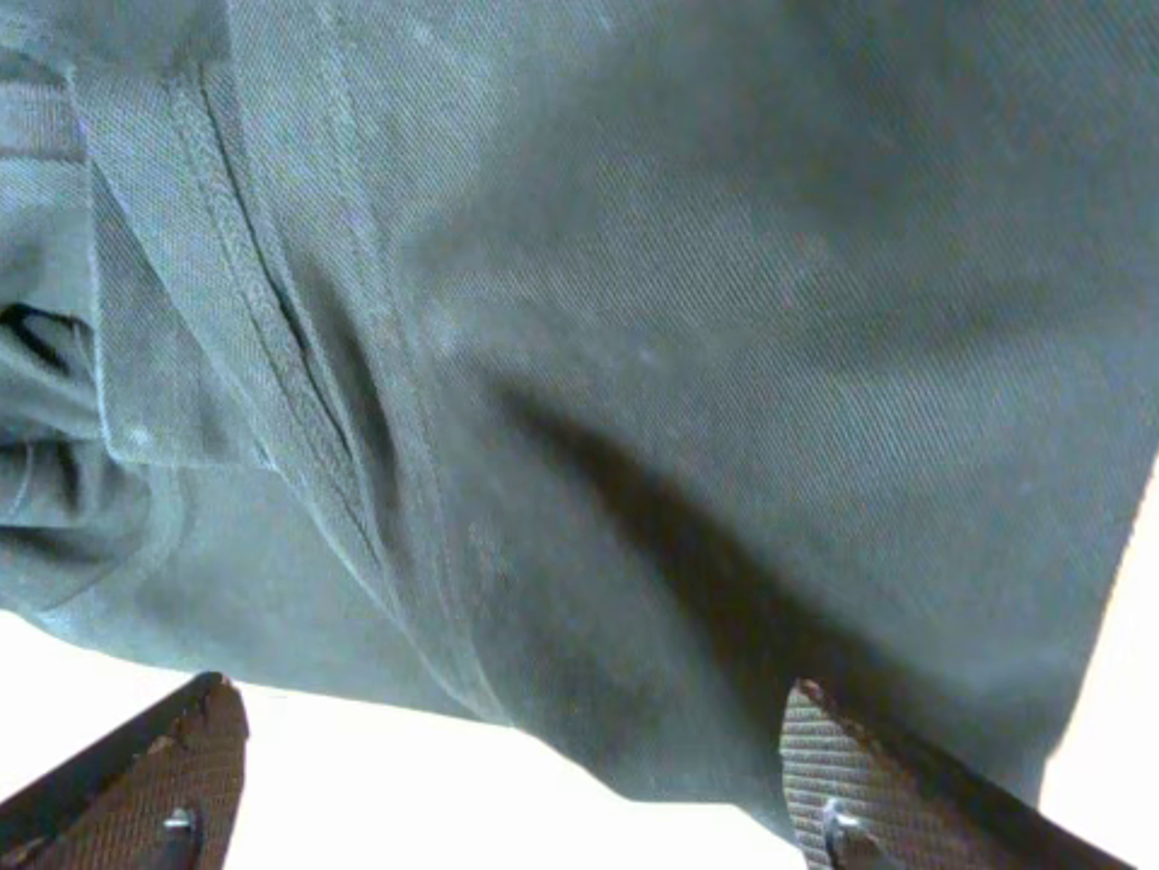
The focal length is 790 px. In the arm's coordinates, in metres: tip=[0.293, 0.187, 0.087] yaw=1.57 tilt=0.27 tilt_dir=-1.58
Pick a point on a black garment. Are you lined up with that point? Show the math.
Black garment: at (544, 366)
Where the gripper would land: (606, 469)
Gap right in the image ≈ -0.013 m
Gap up in the image ≈ 0.020 m
Image right, in the arm's axes = (cos(yaw), sin(yaw)) = (cos(1.57), sin(1.57)) = (0.001, 1.000)
Image up, in the arm's axes = (-sin(yaw), cos(yaw)) = (-1.000, 0.001)
Move = gap right * image right + gap up * image up = -0.013 * (0.001, 1.000) + 0.020 * (-1.000, 0.001) = (-0.020, -0.013) m
Target = tip + move = (0.293, 0.187) + (-0.020, -0.013) = (0.273, 0.174) m
Distance to move = sqrt((-0.020)^2 + (-0.013)^2) = 0.024 m
Lined up (within 0.02 m)? 0.024 >= 0.02, so no
